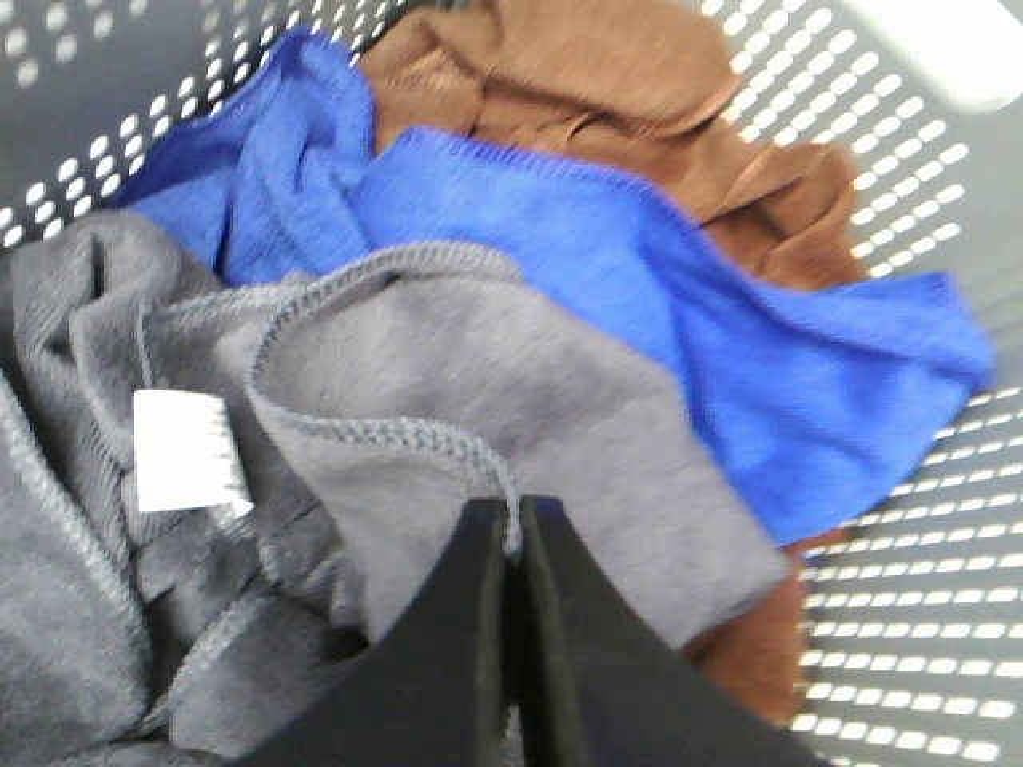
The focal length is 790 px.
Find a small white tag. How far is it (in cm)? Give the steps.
Position in the image: (186, 451)
Endpoints: (190, 392), (194, 507)
Apparent size = sqrt((194 - 190)**2 + (507 - 392)**2) = 115 px
Real size ~ 2.7 cm
Depth = focal length * real size / apparent size = 790 * 2.7 / 115 = 18.5 cm
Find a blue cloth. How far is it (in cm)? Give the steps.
Position in the image: (822, 392)
Endpoints: (224, 108), (930, 441)
Apparent size = sqrt((930 - 224)**2 + (441 - 108)**2) = 781 px
Real size ~ 24.0 cm
Depth = focal length * real size / apparent size = 790 * 24.0 / 781 = 24.3 cm
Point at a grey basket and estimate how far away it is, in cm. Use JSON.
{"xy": [915, 662], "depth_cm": 20.6}
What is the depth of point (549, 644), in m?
0.080
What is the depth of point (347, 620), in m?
0.198
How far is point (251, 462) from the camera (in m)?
0.203
